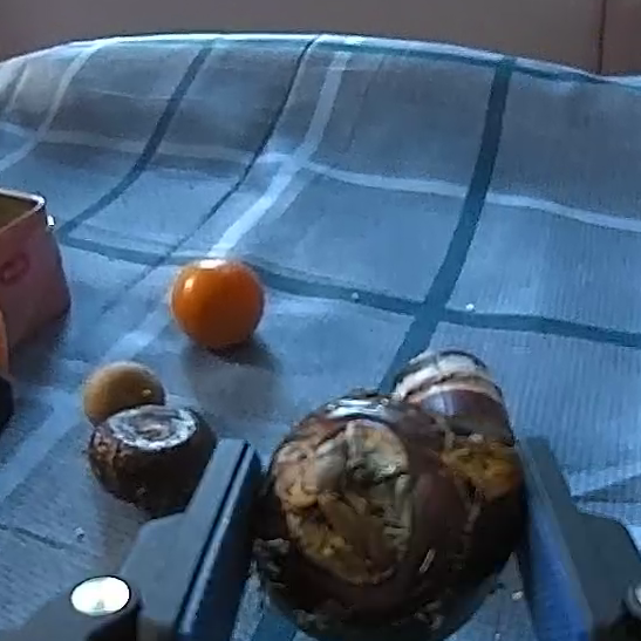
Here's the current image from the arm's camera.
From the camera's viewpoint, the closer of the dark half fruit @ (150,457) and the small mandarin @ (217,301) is the dark half fruit.
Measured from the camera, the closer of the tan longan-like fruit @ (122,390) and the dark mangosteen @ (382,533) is the dark mangosteen.
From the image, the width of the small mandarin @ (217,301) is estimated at 4 cm.
